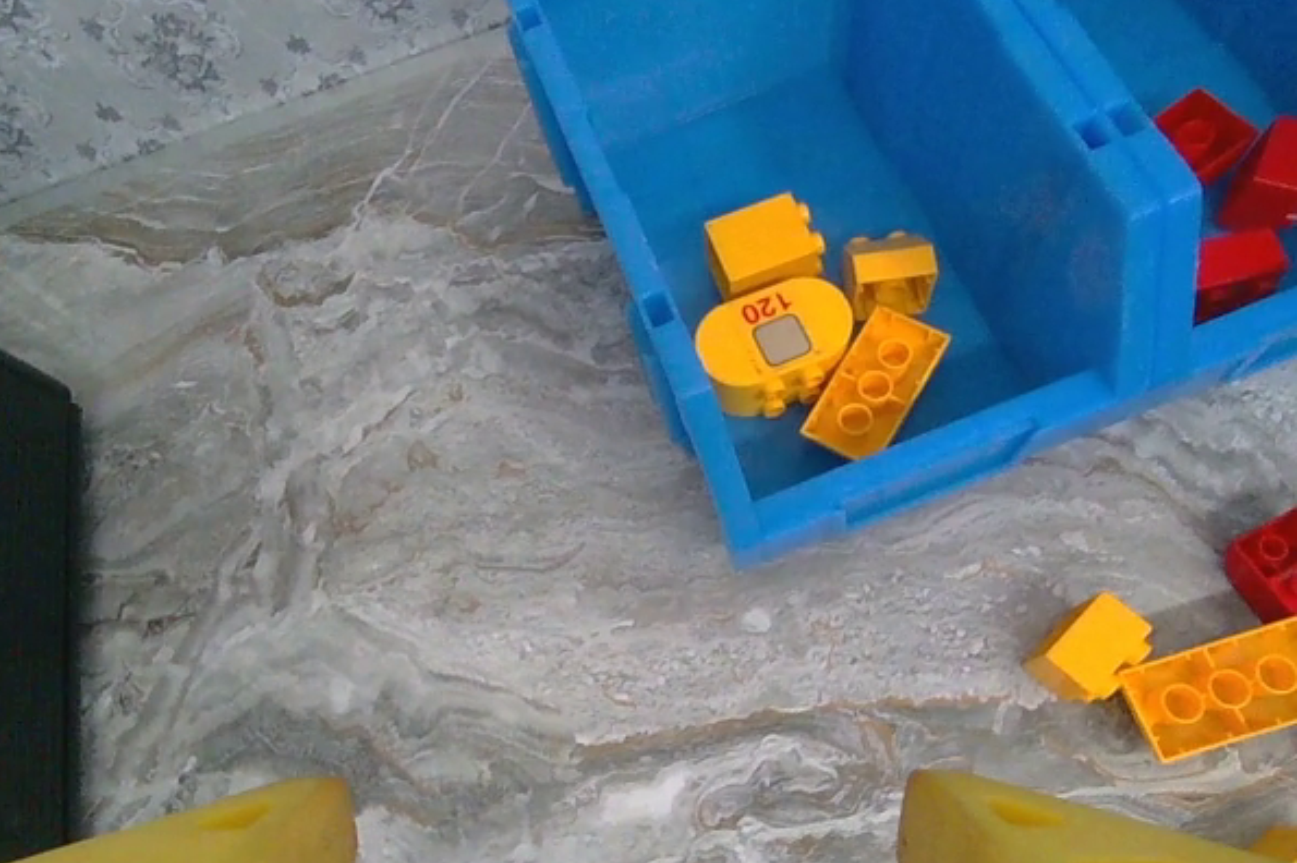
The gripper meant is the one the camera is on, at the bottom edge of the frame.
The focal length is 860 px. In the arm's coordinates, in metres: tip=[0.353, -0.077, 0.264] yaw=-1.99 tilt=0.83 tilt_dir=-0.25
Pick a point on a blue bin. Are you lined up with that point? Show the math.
Blue bin: pixel (633, 271)
Where the gripper would land if it went straight down: (738, 825)
Offset right in the image ≈ -0.020 m
Offset up in the image ≈ 0.164 m
Image right, in the arm's axes = (cos(yaw), sin(yaw)) = (cos(-1.99), sin(-1.99)) = (-0.407, -0.913)
Image up, in the arm's axes = (-sin(yaw), cos(yaw)) = (0.913, -0.407)
Move = offset right × image right + offset up × image up = -0.020 × (-0.407, -0.913) + 0.164 × (0.913, -0.407) = (0.158, -0.048) m
Target = tip + move = (0.353, -0.077) + (0.158, -0.048) = (0.511, -0.125) m
Length of the move = √(0.158² + (-0.048)²) = 0.165 m
Lined up (within 0.02 m)? 0.165 ≥ 0.02, so no
